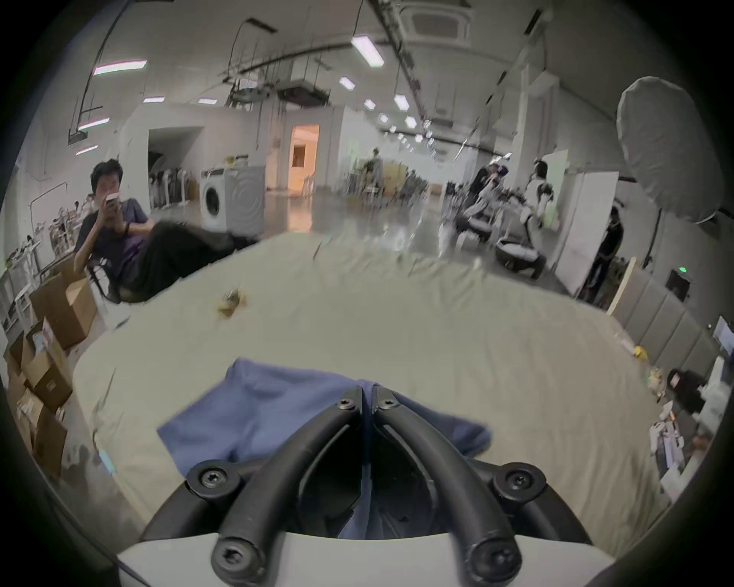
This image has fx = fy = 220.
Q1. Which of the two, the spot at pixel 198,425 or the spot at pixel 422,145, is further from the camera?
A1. the spot at pixel 422,145

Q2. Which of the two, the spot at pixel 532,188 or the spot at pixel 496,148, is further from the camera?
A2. the spot at pixel 496,148

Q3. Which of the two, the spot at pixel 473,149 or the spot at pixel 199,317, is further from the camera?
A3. the spot at pixel 473,149

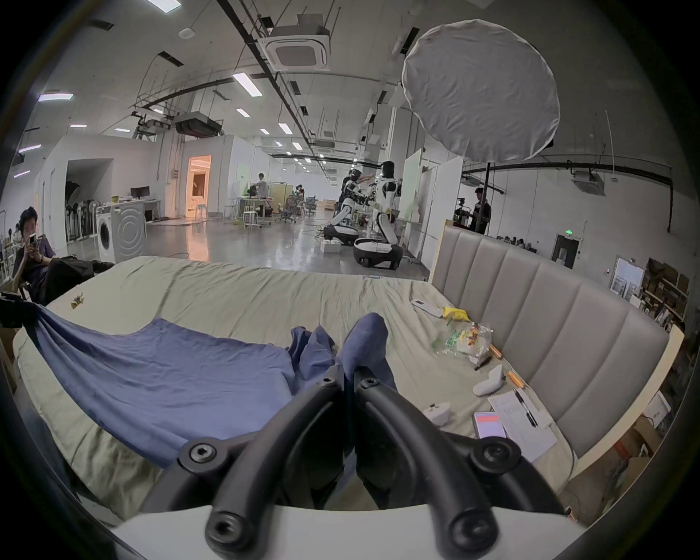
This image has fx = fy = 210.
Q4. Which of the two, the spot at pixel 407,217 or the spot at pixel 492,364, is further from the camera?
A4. the spot at pixel 407,217

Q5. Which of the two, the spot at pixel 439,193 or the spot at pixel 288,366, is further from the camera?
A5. the spot at pixel 439,193

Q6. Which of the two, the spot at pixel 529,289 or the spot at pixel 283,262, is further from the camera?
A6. the spot at pixel 283,262

